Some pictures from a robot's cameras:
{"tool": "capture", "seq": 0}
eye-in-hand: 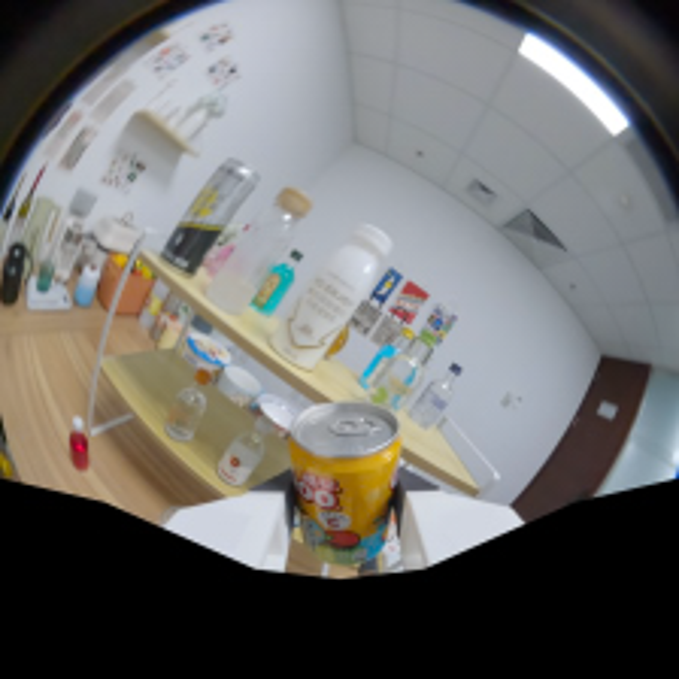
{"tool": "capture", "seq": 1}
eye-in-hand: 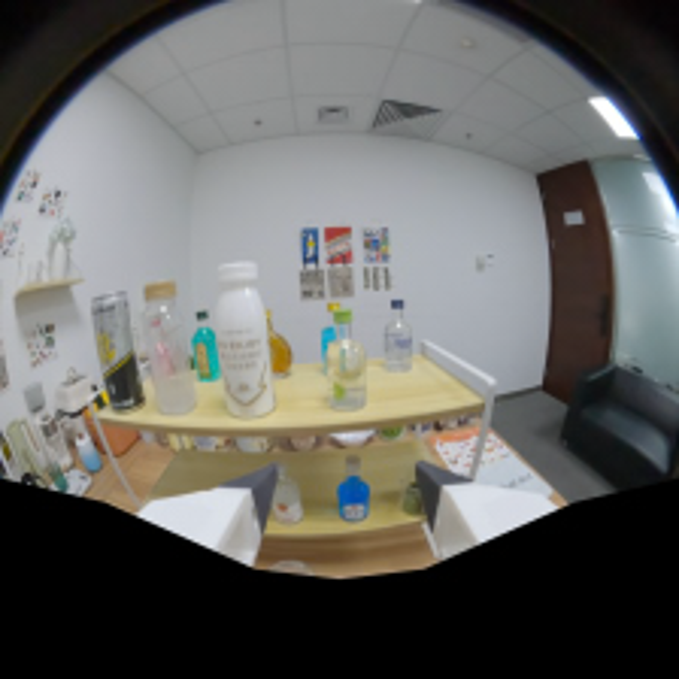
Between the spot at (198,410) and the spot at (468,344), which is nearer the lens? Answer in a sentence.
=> The spot at (198,410) is the nearer one.
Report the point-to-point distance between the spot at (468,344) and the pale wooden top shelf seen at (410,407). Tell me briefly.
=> roughly 223.9cm
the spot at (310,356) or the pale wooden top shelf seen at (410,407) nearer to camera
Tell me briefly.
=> Going with the pale wooden top shelf seen at (410,407).
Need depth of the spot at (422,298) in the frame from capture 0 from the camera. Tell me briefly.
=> Estimated at 200.5cm.
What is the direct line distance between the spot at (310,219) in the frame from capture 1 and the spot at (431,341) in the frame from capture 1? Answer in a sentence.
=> I'd say 140.7cm.
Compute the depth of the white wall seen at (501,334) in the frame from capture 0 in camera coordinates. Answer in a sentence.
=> I'd say 197.5cm.
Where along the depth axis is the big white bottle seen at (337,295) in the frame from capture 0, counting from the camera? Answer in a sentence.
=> It's about 23.0cm away.
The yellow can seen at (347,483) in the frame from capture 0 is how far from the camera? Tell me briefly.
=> Looks like 8.8cm.
